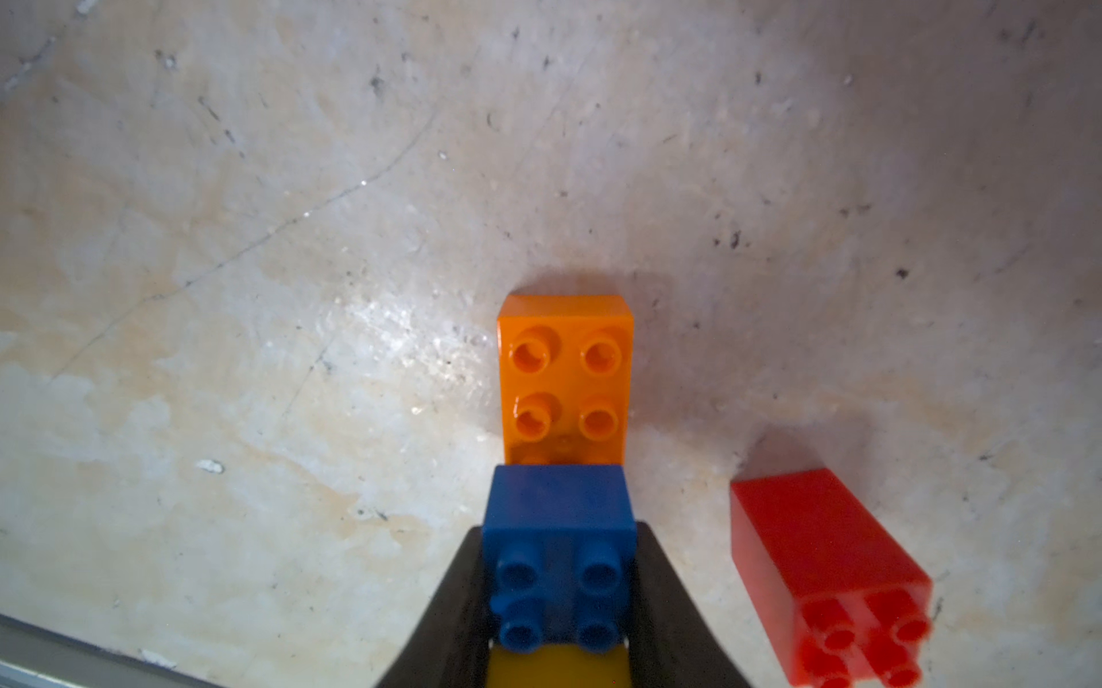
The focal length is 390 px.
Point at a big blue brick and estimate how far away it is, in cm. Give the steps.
Position in the image: (560, 522)
Edges: (484, 558), (632, 558)
Apparent size = 632 - 484 = 148 px
True size ≈ 3.1 cm
Depth = focal length × true size / apparent size = 390 × 3.1 / 148 = 8.2 cm
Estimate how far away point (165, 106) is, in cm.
9.0
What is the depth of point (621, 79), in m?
0.087
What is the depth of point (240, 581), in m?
0.141
